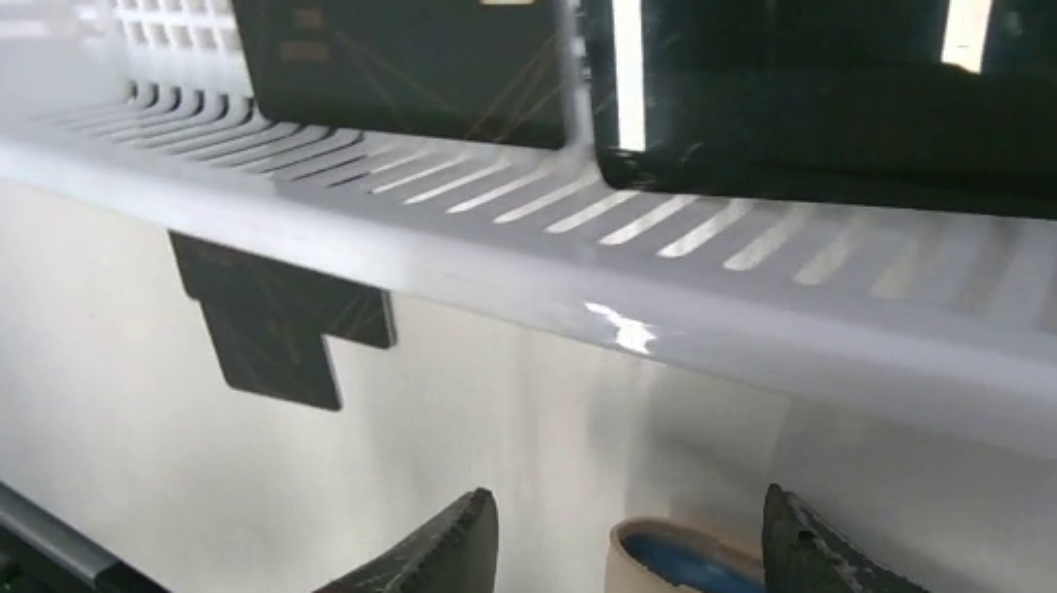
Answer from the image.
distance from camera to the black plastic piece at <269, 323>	22cm
